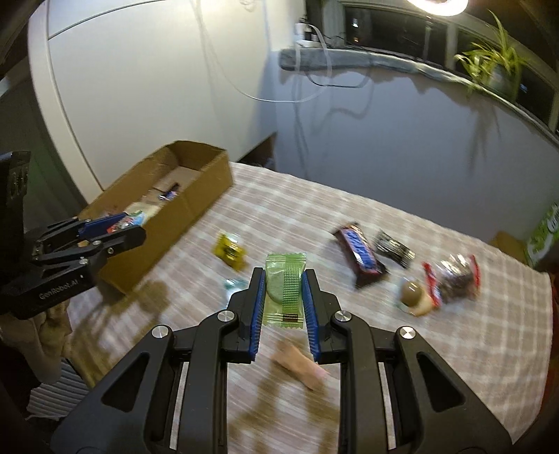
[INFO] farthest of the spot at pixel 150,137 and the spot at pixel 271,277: the spot at pixel 150,137
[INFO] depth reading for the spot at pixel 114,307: 20.2 centimetres
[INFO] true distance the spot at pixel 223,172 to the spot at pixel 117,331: 27.5 centimetres
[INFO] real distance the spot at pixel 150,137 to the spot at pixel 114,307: 33.7 centimetres
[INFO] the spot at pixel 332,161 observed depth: 75.4 centimetres
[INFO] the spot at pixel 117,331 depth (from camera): 17.9 centimetres
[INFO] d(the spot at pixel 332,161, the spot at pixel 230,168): 52.2 centimetres
